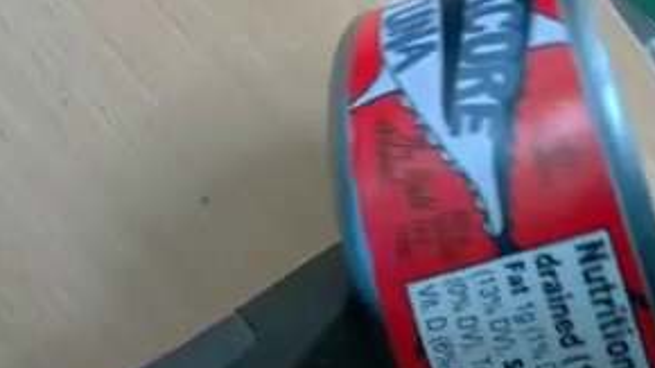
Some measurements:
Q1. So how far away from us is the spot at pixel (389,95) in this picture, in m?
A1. Close to 0.082 m.

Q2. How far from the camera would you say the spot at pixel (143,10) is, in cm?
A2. 13.9 cm, roughly.

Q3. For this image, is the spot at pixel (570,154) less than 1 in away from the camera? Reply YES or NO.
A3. NO.

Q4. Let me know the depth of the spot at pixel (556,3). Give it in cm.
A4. It's 7.8 cm away.

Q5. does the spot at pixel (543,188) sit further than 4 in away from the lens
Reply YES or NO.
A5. NO.

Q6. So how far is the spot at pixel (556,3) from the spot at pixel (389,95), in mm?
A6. Just about 22 mm.

